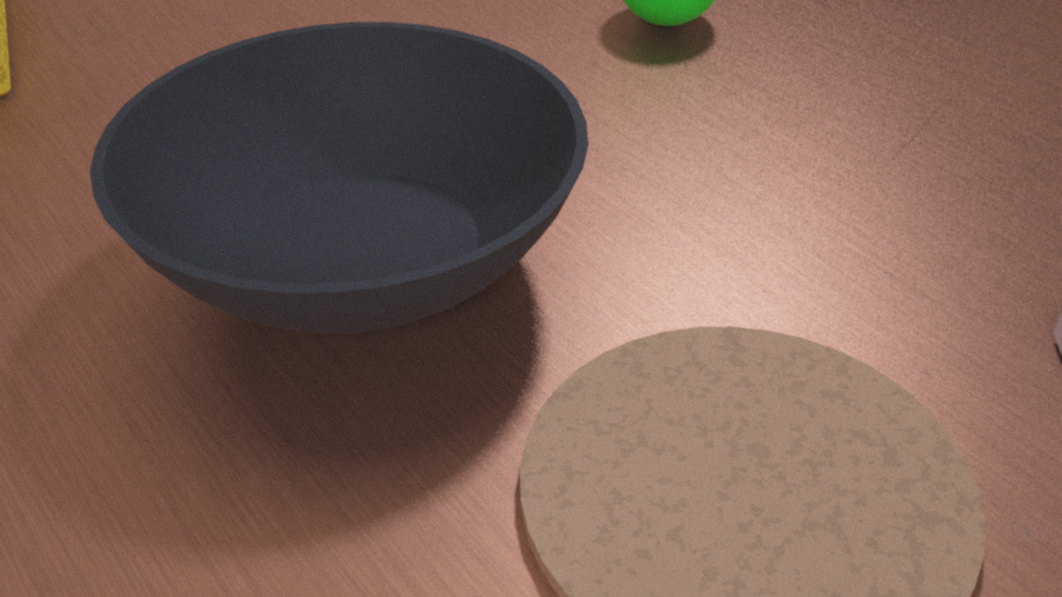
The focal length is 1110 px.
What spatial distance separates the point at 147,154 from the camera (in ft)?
0.96

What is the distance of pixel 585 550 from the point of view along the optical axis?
0.743 feet

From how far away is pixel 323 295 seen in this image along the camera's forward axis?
0.24 m

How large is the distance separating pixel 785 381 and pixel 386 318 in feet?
0.31

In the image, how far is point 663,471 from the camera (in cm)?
24.2

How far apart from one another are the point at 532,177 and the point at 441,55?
0.170 ft

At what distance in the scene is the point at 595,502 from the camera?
0.24 meters

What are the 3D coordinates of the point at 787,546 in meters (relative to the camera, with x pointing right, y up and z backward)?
(0.052, -0.051, -0.227)

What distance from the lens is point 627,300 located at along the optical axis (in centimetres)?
29.1

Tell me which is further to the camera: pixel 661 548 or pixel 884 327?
pixel 884 327

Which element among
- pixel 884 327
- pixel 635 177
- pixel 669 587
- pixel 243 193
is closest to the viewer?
pixel 669 587

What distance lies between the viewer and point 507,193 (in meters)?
0.31

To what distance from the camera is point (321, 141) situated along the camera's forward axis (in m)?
0.33

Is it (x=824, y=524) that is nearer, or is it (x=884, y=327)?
(x=824, y=524)

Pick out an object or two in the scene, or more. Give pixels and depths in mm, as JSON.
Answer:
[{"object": "bowl", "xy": [341, 172], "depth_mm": 327}]

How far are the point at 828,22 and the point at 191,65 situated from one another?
0.23m

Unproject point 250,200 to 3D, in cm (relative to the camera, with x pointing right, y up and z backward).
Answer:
(-7.9, 2.8, -31.4)

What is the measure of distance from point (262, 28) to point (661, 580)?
272 millimetres
